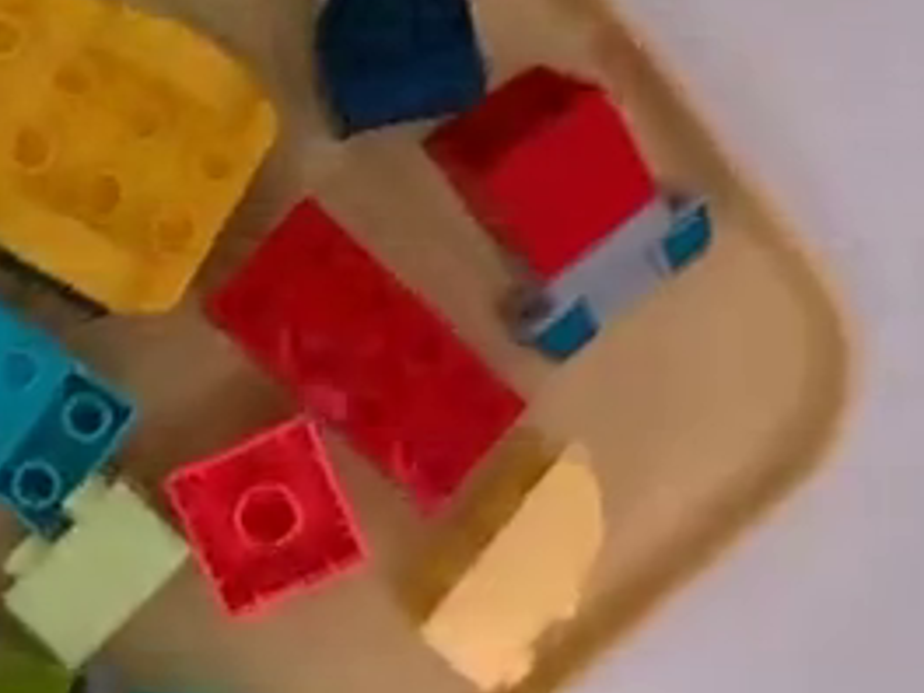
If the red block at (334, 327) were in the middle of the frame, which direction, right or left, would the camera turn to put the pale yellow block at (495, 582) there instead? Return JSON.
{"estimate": "right"}
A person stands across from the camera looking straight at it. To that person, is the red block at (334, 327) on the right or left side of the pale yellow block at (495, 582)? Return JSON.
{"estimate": "right"}
